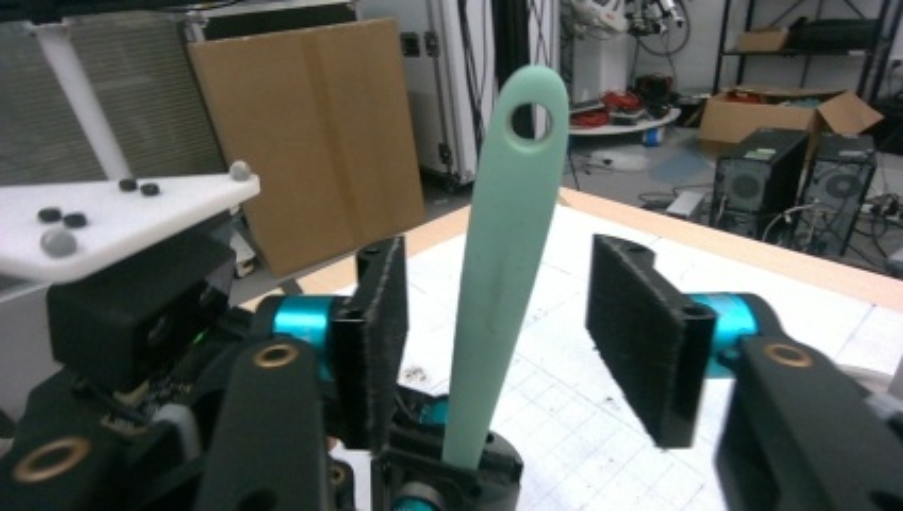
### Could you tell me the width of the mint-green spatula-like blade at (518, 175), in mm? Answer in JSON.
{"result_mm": 14}

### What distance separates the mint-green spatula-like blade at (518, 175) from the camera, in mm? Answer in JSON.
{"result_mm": 82}

